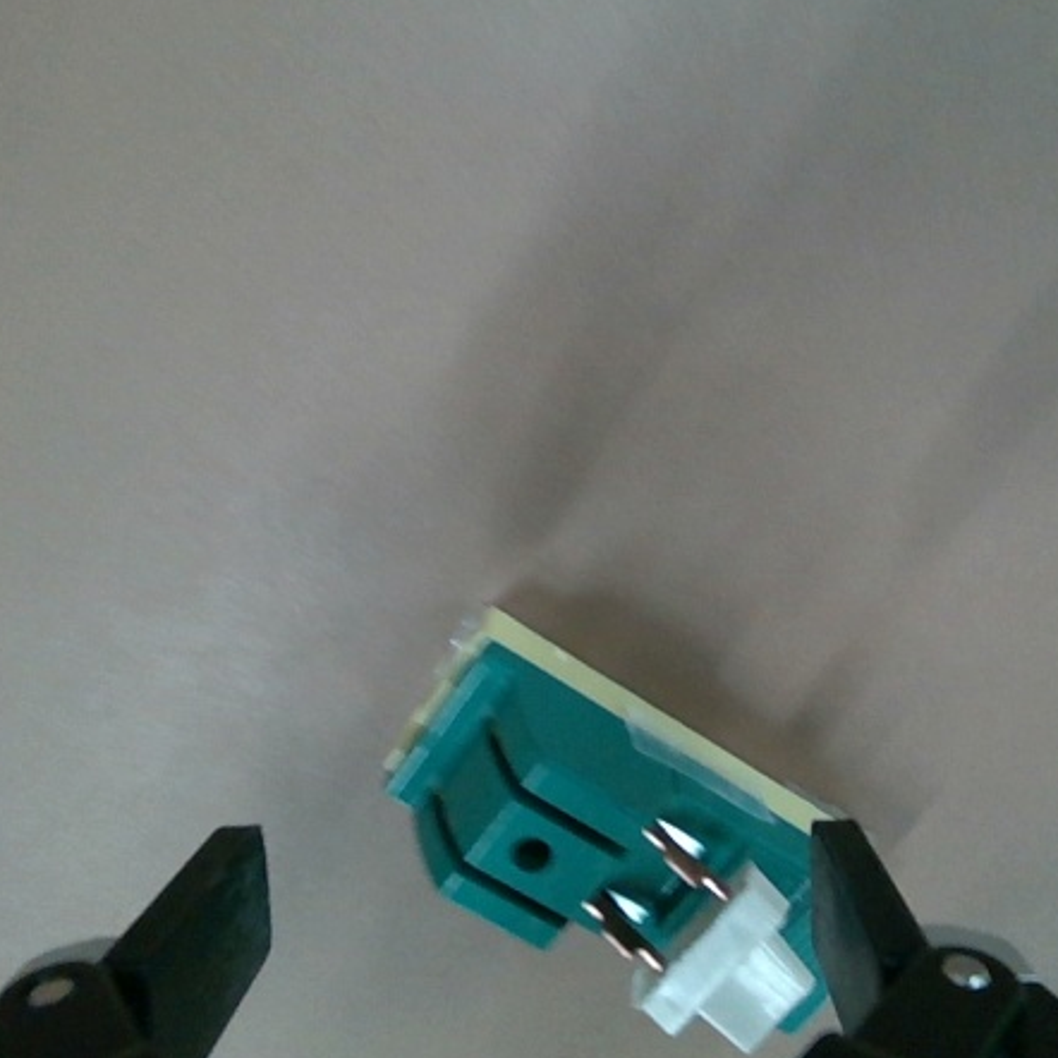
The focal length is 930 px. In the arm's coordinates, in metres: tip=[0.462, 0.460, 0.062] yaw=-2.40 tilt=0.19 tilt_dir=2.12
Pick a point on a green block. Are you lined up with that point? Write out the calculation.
Green block: at (597, 824)
Where the gripper would land: (551, 758)
Error right in the image: about 0.009 m
Error up in the image: about -0.015 m
Image right, in the arm's axes = (cos(yaw), sin(yaw)) = (cos(-2.40), sin(-2.40)) = (-0.737, -0.675)
Image up, in the arm's axes = (-sin(yaw), cos(yaw)) = (0.675, -0.737)
Move = error right * image right + error up * image up = 0.009 * (-0.737, -0.675) + (-0.015) * (0.675, -0.737) = (-0.017, 0.005) m
New position = tip + move = (0.462, 0.460) + (-0.017, 0.005) = (0.445, 0.465) m
Length of the move = sqrt((-0.017)^2 + 0.005^2) = 0.018 m
Lined up (within 0.02 m)? 0.018 < 0.02, so yes
